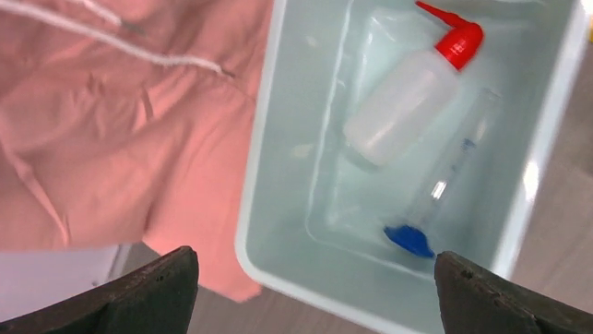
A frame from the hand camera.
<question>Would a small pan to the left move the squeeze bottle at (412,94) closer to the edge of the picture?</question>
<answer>Yes</answer>
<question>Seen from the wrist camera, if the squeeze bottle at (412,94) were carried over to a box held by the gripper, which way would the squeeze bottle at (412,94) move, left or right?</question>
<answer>Left</answer>
